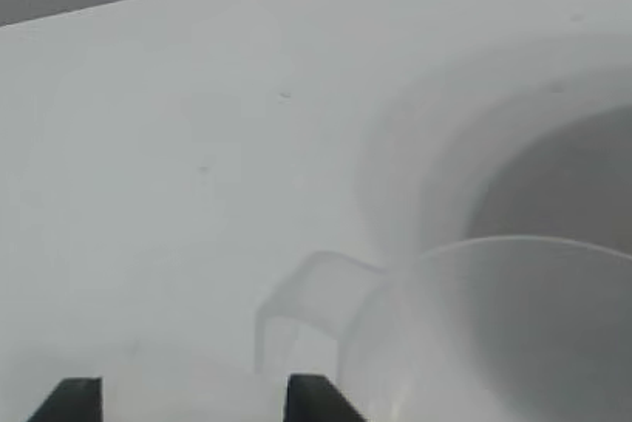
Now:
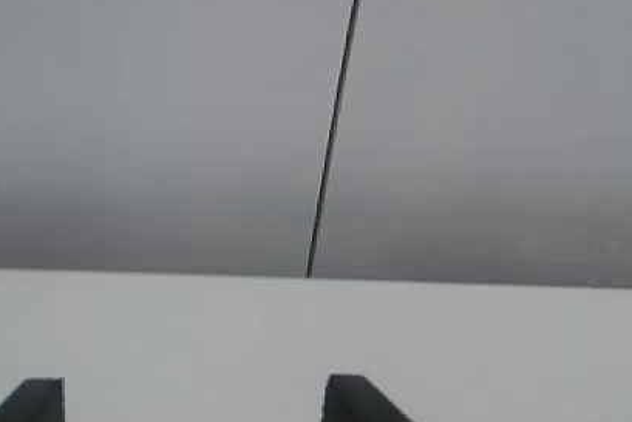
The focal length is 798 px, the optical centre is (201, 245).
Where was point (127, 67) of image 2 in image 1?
out of view
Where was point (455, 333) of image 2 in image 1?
[107, 31]
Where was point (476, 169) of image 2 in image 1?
out of view
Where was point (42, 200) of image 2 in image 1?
out of view
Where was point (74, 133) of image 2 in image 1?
out of view
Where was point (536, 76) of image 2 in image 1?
out of view
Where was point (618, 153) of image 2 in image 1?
out of view
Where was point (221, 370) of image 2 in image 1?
out of view
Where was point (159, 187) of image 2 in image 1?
out of view
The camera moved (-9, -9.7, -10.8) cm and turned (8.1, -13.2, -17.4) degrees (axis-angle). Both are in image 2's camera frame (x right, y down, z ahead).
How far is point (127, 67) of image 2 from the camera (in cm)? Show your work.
In image 1: out of view, so can't triangulate
Depth by eye ≈ 52.2 cm
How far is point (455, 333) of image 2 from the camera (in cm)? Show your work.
In image 1: (107, 31)
Lens distortion: small
Without the rotation = (107, 31) rotated by (-8.1, 13.2, 17.4) degrees = (339, 156)
Shift in y = 156 - 333 = -177 px
Pixels from centre = 156 - 245 = -89 px
Depth = (focal length · move down - pixels from centre · move ahead) / shift = (798 · (-9.7) - (-89) · (-10.8)) / (-177) = (-7740.6 - 961.2) / (-177) = -8701.8 / (-177) = 49.2 cm
